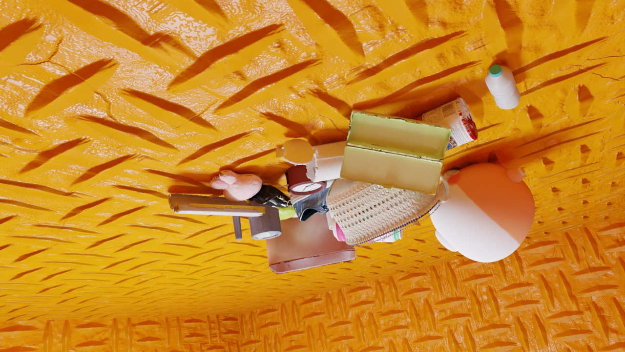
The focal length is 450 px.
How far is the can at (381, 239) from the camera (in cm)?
111.8
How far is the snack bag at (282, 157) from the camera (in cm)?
94.7
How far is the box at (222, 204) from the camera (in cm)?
105.0
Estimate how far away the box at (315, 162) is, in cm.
91.6
